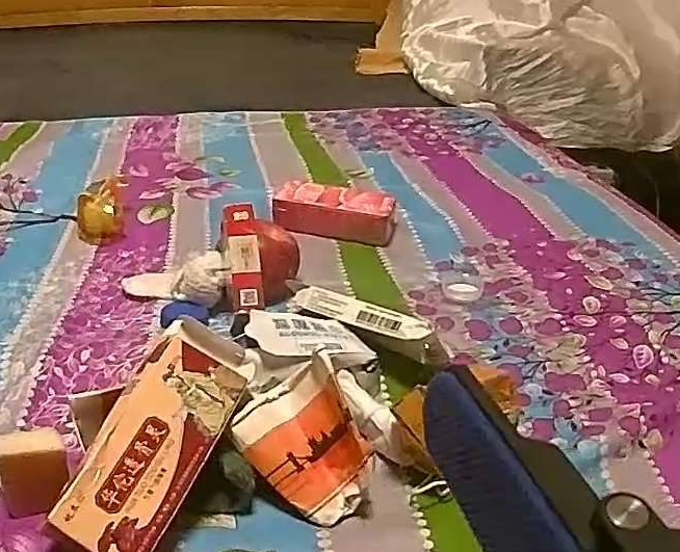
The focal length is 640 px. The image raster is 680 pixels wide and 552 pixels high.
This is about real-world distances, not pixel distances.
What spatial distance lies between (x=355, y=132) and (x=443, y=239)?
0.406 metres

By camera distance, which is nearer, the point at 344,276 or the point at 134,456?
the point at 134,456

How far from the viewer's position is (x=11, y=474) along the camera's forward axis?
30.6 centimetres

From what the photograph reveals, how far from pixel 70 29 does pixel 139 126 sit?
0.982 meters

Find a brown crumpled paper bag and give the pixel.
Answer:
[413, 422]

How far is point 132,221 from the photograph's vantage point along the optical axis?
2.230ft

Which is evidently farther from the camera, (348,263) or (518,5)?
(518,5)

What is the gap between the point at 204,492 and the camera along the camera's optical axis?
0.356 m

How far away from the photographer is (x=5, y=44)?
1521mm

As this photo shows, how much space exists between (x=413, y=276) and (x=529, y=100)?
2.987 feet

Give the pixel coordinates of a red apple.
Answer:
(270,251)

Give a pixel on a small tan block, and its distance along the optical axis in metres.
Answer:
(31, 458), 0.310 metres

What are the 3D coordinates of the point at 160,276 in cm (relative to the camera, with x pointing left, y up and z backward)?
(16.3, -0.1, -56.6)

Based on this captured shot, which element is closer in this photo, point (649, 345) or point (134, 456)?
point (134, 456)

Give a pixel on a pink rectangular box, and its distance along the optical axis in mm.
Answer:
[333,211], 684 mm

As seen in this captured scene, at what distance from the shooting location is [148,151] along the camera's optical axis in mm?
884

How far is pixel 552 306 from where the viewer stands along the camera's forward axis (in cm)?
57.7

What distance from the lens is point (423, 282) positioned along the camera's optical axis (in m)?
0.617

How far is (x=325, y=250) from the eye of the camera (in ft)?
2.195

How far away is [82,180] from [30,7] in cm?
131.7

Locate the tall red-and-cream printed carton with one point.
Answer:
[150,458]

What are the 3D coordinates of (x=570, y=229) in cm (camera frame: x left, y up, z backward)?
(-27.7, 4.8, -72.5)

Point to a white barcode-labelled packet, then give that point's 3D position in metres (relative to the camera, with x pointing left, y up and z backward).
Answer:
(380, 322), at (-0.030, -0.034, -0.469)
